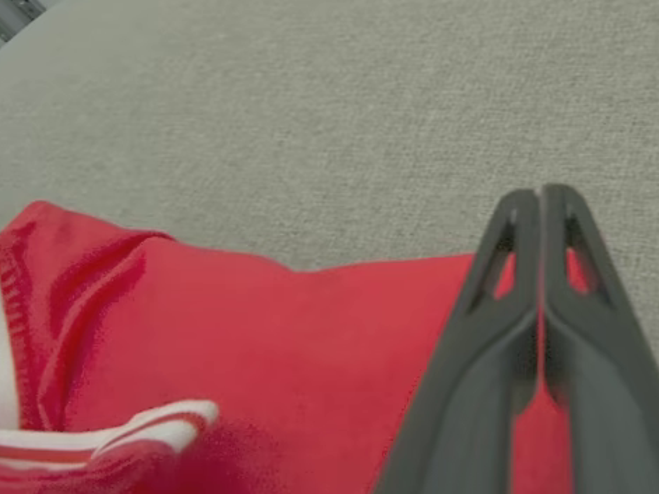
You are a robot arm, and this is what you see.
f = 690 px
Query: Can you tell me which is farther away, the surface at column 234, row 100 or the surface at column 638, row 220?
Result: Looks like the surface at column 234, row 100.
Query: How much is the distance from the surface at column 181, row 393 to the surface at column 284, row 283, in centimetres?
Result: About 4.3 cm, straight-line.
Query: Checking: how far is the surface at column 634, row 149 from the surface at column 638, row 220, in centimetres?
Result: Best guess: 2.9 cm.
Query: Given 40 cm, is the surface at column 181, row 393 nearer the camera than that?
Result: yep
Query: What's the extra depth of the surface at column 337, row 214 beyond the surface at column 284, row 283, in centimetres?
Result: The gap is 3.7 cm.
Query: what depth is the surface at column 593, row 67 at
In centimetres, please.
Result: Estimated at 24.3 cm.
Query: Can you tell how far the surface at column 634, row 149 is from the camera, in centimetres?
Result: Roughly 21.2 cm.
